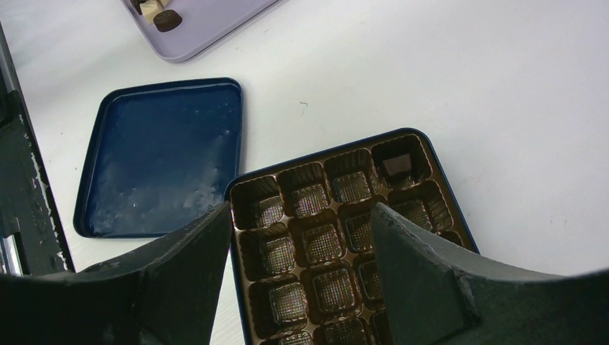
(1) Suppose the image is mirrored across its horizontal midline. Is the lilac tray at x=212, y=17 then right or left of centre?
Solution: left
(2) Does a band rising from the image's bottom edge touch the blue lid at x=161, y=163 before it touches the chocolate at x=168, y=19?
Solution: yes
(3) Suppose I mirror this picture across its vertical axis. Would the chocolate at x=168, y=19 then appear on the left or right?
Solution: right
